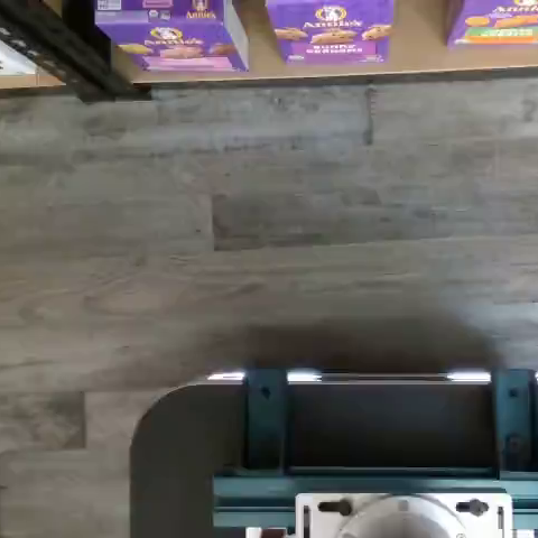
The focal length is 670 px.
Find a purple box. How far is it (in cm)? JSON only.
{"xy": [167, 34], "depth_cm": 75.3}
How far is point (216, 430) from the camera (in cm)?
65.5
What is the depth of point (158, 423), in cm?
65.7
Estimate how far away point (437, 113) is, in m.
0.988
